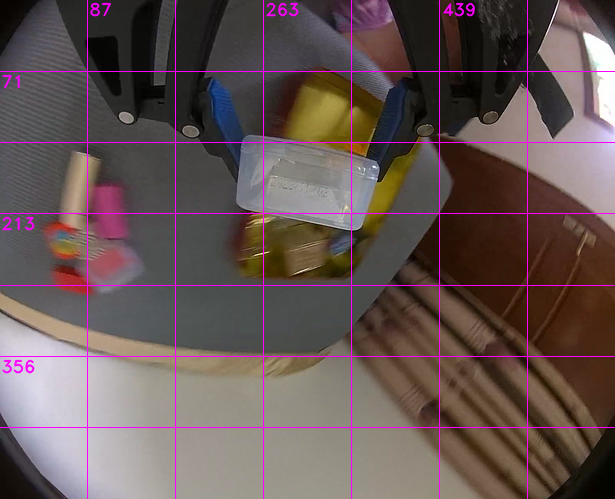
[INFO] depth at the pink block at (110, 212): 17cm
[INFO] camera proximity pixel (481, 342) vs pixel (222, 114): Pixel (222, 114)
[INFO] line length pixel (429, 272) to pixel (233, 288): 66cm
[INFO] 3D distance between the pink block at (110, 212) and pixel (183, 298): 16cm
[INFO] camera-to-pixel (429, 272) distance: 72cm
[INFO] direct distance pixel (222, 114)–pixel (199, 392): 46cm
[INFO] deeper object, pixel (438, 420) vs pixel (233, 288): Pixel (438, 420)
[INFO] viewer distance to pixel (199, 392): 34cm
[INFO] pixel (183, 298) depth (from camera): 28cm
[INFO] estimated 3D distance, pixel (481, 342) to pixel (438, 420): 28cm
